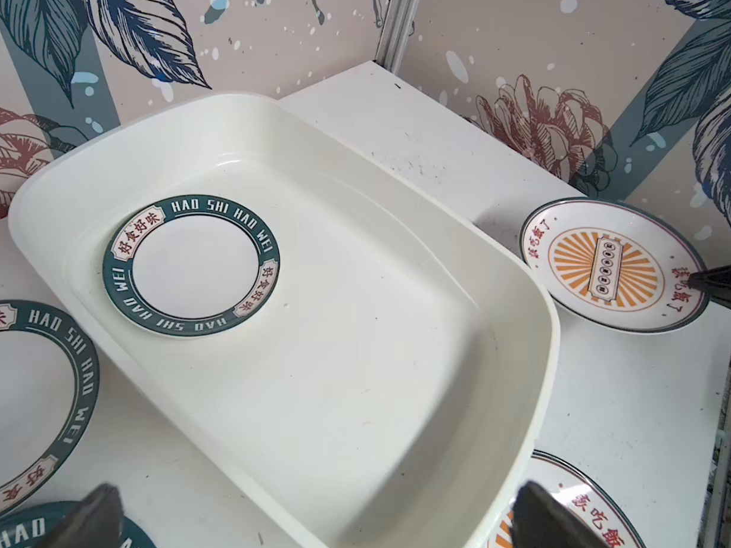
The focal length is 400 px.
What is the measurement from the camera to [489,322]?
1.527 ft

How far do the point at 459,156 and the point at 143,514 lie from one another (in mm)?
619

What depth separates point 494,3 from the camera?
0.699 metres

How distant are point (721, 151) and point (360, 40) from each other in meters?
0.589

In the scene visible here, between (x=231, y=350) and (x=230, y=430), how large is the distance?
7.2 cm

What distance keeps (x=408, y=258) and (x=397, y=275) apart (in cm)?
2.3

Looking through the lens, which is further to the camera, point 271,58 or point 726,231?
point 726,231

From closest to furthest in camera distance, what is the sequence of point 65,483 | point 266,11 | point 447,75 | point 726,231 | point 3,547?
1. point 3,547
2. point 65,483
3. point 266,11
4. point 726,231
5. point 447,75

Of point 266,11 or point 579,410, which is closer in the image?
point 579,410

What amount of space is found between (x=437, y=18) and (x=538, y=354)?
639 mm

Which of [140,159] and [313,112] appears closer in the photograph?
[140,159]

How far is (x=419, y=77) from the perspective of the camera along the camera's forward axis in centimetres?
84.9

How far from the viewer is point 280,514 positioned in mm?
240

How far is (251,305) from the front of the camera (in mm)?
396

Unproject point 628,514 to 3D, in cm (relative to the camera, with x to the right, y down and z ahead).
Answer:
(23.7, 20.7, 40.5)

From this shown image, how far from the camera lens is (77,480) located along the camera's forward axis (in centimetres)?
28.9

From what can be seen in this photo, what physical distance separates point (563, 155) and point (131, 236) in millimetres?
713

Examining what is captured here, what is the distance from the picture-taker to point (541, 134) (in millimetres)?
763

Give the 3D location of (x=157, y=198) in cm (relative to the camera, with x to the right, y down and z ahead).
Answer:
(-25.0, -8.4, 45.3)

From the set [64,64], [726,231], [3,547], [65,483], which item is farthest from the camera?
[726,231]

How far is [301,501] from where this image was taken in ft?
1.069

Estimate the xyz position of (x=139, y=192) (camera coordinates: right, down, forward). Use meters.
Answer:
(-0.263, -0.089, 0.436)

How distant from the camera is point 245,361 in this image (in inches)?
14.84
